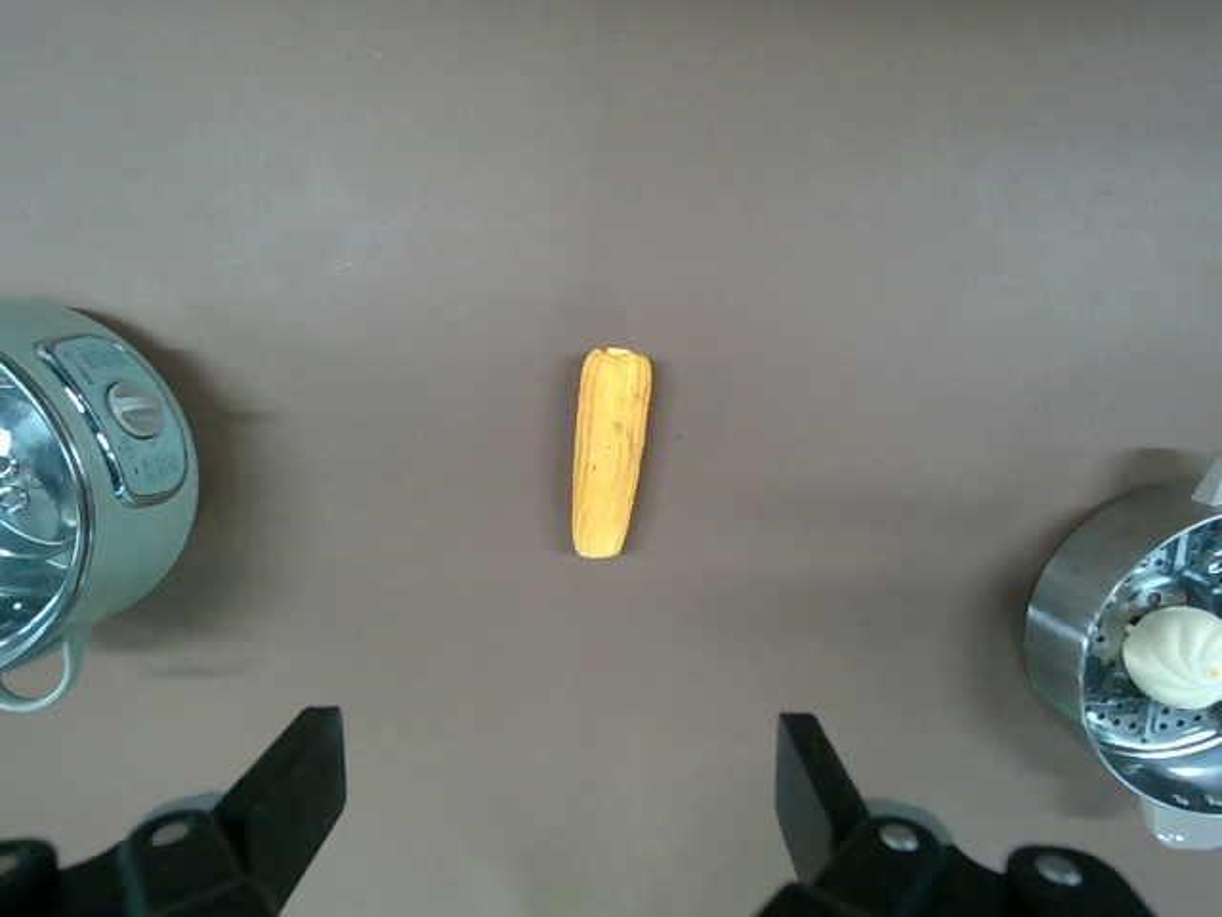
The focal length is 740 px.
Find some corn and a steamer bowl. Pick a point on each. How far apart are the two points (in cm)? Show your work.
Corn: pixel (611, 453), depth ≈ 53.1 cm
Steamer bowl: pixel (1075, 602), depth ≈ 52.7 cm
Difference in the image plane ≈ 35.0 cm
Depth difference = 53.1 - 52.7 = 0.4 cm
Distance = √(difference in the image plane² + depth difference²) = √(35.0² + 0.4²) = 35.0 cm
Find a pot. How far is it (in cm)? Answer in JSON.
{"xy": [77, 505], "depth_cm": 45.3}
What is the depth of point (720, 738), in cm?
61.2
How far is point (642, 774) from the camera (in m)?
0.618
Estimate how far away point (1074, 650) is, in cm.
51.8
